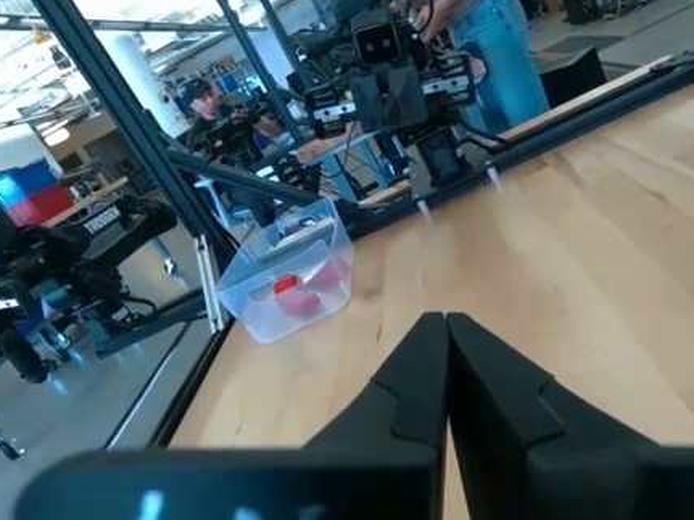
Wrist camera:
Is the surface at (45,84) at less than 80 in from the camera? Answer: No
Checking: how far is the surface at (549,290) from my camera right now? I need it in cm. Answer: 41.2 cm
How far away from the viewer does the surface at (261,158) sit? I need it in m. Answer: 2.118 m
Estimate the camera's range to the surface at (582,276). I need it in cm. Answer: 40.5 cm
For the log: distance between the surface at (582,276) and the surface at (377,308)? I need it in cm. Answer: 21.4 cm
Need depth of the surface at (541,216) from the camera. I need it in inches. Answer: 21.0 in
